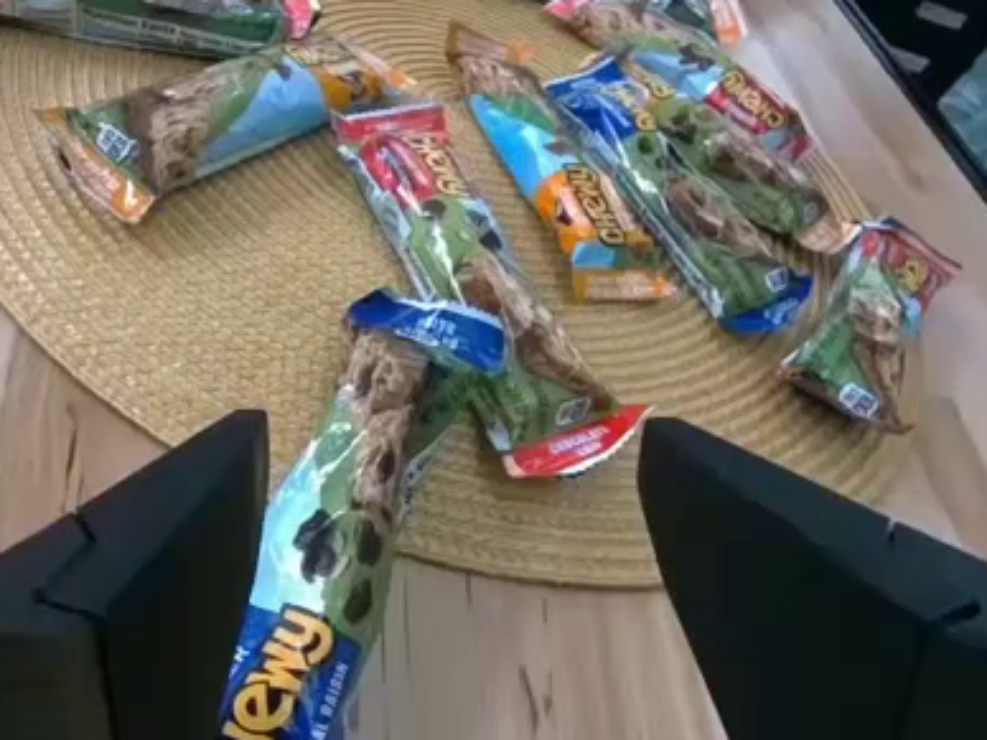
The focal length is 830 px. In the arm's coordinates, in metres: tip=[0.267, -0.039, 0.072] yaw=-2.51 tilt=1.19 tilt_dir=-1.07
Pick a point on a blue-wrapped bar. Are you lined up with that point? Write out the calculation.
Blue-wrapped bar: at (357, 499)
Where the gripper would land if it went straight down: (360, 648)
Offset right in the image ≈ -0.004 m
Offset up in the image ≈ 0.027 m
Image right, in the arm's axes = (cos(yaw), sin(yaw)) = (cos(-2.51), sin(-2.51)) = (-0.807, -0.590)
Image up, in the arm's axes = (-sin(yaw), cos(yaw)) = (0.590, -0.807)
Move = offset right × image right + offset up × image up = -0.004 × (-0.807, -0.590) + 0.027 × (0.590, -0.807) = (0.019, -0.019) m
Target = tip + move = (0.267, -0.039) + (0.019, -0.019) = (0.286, -0.058) m
Distance to move = √(0.019² + (-0.019)²) = 0.027 m
Lined up (within 0.02 m)? 0.027 ≥ 0.02, so no
